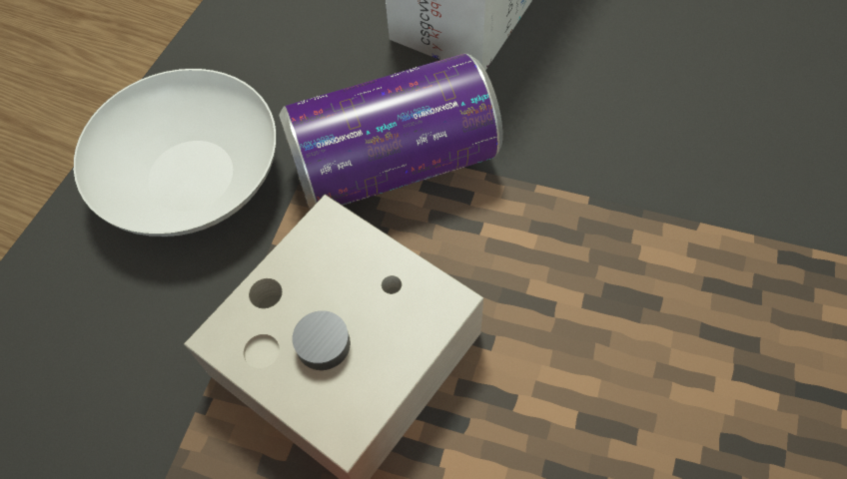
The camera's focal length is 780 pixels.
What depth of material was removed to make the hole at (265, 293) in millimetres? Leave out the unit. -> 21
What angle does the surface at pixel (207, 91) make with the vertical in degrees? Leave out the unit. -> 41
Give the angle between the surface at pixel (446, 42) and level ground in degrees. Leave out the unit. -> 90
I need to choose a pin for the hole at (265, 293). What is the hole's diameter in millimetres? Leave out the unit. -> 18
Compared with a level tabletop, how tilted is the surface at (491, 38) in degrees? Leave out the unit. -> 90
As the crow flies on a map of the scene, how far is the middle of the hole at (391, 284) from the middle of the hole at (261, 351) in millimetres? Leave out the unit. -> 74
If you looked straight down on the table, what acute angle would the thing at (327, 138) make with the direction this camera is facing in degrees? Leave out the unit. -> 74
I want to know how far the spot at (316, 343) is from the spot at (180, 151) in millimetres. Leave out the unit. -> 203
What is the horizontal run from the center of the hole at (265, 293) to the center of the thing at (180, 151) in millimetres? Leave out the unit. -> 129
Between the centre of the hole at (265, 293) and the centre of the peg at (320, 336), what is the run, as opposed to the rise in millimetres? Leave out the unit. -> 43
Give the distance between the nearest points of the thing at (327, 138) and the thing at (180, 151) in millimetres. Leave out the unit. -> 5
